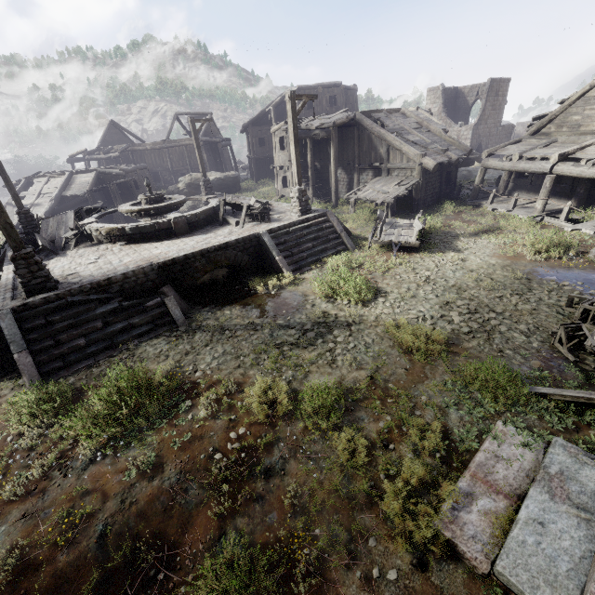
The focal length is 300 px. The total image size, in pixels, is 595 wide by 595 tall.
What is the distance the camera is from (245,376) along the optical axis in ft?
22.9

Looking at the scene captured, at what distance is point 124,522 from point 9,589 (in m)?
1.35

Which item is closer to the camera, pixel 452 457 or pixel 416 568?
pixel 416 568

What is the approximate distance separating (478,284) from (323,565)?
8906mm

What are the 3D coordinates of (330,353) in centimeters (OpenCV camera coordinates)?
(82, 140, 741)

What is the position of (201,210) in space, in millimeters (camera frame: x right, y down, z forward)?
(-4280, -3867, 13234)

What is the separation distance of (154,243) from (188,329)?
16.5 ft

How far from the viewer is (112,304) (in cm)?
880

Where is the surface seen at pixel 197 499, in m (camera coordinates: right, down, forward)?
(-1.69, 3.41, 5.02)

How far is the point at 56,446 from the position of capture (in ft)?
18.8

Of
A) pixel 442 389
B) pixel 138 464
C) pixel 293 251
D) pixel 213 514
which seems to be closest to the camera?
pixel 213 514

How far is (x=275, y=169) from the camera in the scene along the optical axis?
24750 millimetres

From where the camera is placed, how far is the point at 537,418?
17.6 feet

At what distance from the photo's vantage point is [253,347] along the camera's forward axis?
787cm

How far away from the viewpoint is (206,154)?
36.5 m

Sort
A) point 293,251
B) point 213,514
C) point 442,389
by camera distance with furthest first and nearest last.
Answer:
point 293,251, point 442,389, point 213,514

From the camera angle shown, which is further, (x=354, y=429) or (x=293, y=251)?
(x=293, y=251)

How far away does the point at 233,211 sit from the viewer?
15453 mm

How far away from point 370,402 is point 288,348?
2518 millimetres

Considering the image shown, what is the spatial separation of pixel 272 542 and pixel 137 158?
43959 mm

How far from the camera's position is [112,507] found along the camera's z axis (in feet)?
15.6

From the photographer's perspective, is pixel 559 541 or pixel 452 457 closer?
pixel 559 541

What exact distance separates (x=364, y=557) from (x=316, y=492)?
1.06 m
